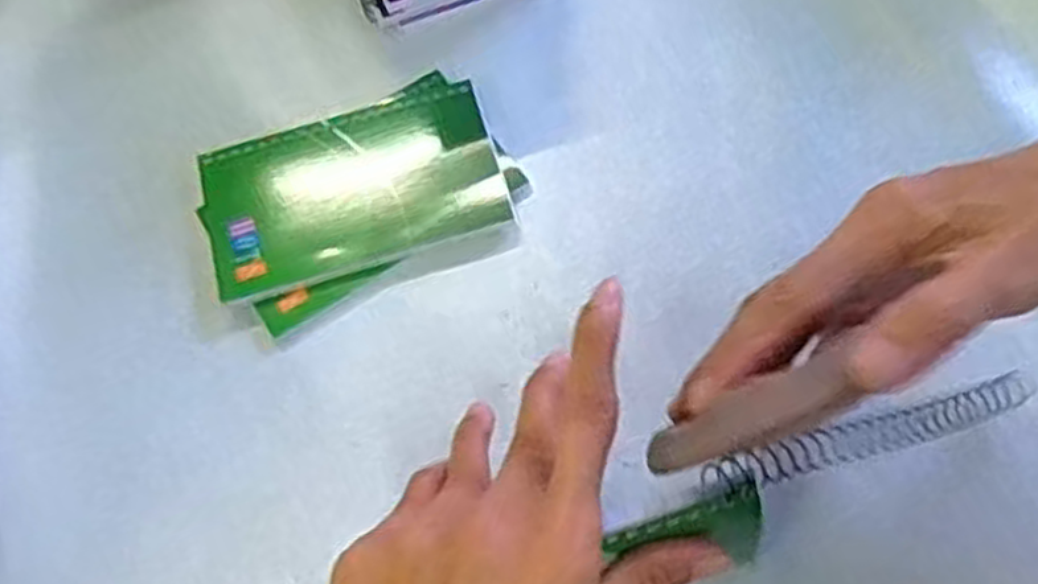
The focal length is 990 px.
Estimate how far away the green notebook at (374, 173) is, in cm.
44.6
